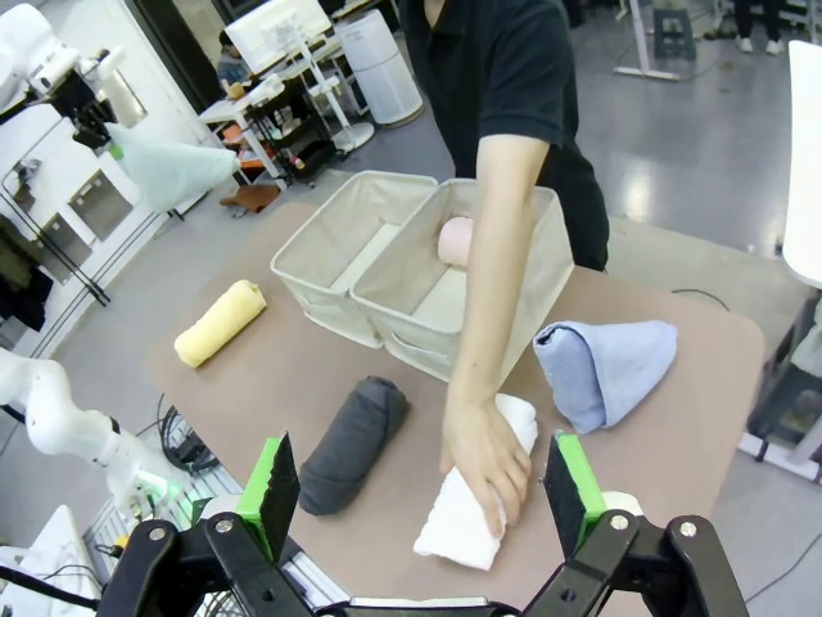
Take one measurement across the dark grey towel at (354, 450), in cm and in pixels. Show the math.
Physical size ≈ 7.7 cm
Edges: (326, 431), (373, 463)
Apparent size = √((373 − 326)² + (463 − 431)²) = 57 px
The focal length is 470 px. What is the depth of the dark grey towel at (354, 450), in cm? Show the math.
Distance = focal length × physical size ÷ apparent size = 470 × 7.7 ÷ 57 = 63.5 cm
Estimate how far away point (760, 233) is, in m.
1.610
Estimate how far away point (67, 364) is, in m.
3.149
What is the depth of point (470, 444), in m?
0.481
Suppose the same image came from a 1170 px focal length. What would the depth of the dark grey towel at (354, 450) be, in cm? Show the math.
Distance = focal length × physical size ÷ apparent size = 1170 × 7.7 ÷ 57 = 158.1 cm
